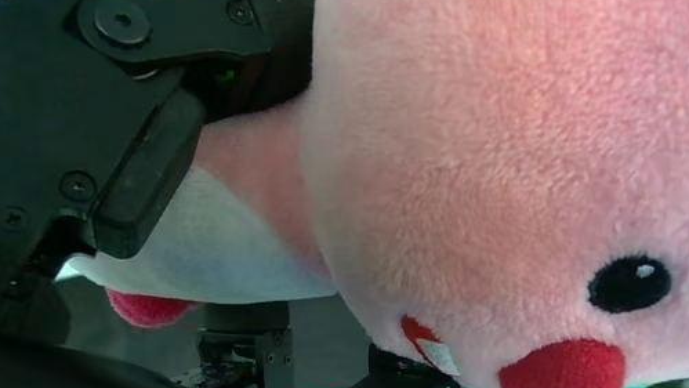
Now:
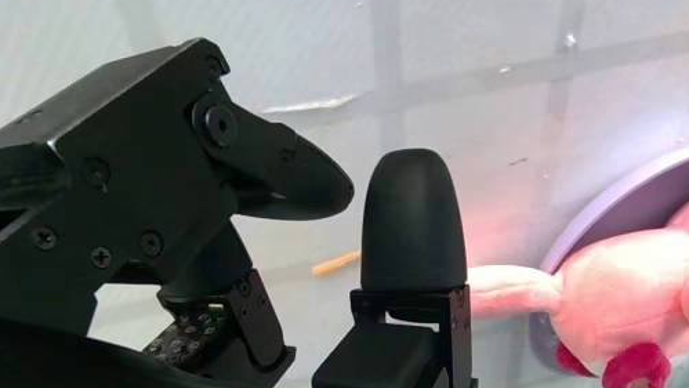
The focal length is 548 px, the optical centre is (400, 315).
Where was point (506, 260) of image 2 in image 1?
out of view
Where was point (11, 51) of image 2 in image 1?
out of view
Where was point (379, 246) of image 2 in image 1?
moved
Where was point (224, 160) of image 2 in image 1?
on the gripper
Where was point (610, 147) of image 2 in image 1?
out of view
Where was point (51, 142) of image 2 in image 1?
moved
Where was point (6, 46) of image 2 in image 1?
out of view
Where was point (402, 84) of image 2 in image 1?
out of view
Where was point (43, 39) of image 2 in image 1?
out of view
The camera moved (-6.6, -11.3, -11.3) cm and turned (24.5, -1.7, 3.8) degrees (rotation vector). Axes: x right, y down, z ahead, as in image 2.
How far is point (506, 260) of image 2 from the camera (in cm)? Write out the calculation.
Same point in image 1: out of view, so can't triangulate
Depth: about 34.5 cm
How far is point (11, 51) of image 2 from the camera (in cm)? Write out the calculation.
Same point in image 1: out of view, so can't triangulate
Depth: about 18.9 cm
